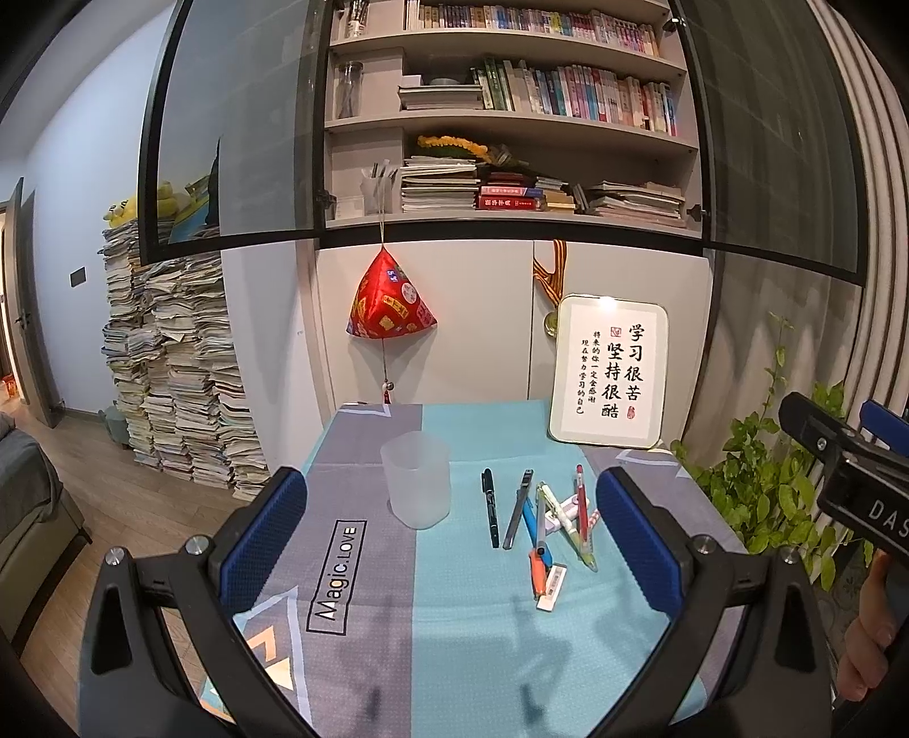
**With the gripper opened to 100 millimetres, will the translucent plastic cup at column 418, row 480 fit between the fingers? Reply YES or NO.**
YES

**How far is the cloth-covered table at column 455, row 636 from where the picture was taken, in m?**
0.248 metres

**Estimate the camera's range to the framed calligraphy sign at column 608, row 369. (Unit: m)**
0.528 metres

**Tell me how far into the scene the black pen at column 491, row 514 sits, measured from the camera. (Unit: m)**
0.399 metres

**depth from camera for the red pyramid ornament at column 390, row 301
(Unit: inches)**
26.8 inches

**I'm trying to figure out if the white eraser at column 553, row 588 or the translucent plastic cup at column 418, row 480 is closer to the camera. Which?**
the white eraser

